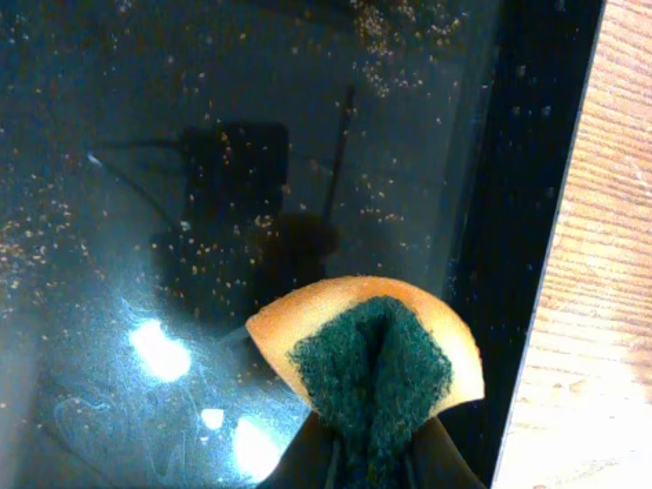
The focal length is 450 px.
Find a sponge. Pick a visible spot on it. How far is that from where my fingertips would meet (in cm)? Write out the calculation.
Where the fingertips would meet: pixel (365, 407), depth ~ 9.5 cm
Sponge: pixel (368, 345), depth ~ 8.4 cm
Forward = object depth - fingertip depth = 8.4 - 9.5 = -1.1 cm
Right of the fingertips ~ 0.1 cm
Down from the fingertips ~ -1.6 cm
Total distance = sqrt(forward**2 + right**2 + down**2) = sqrt((-1.1)**2 + 0.1**2 + (-1.6)**2) = 1.9 cm
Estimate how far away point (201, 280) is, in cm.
14.0
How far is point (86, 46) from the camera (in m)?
0.120
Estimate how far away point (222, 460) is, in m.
0.153
